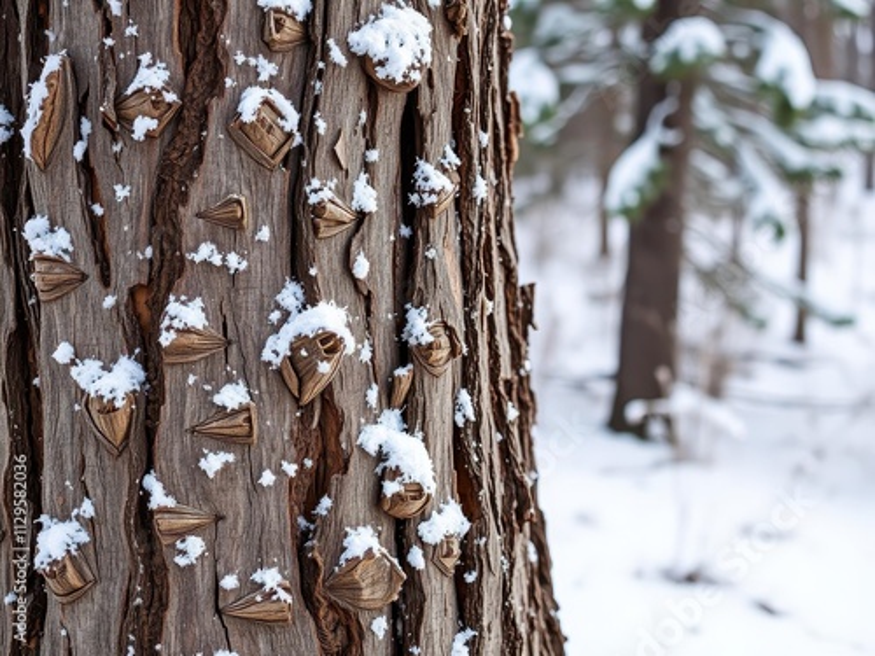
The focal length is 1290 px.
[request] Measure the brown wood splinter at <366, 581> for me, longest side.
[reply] 0.043 m
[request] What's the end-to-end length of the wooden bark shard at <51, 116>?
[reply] 0.063 m
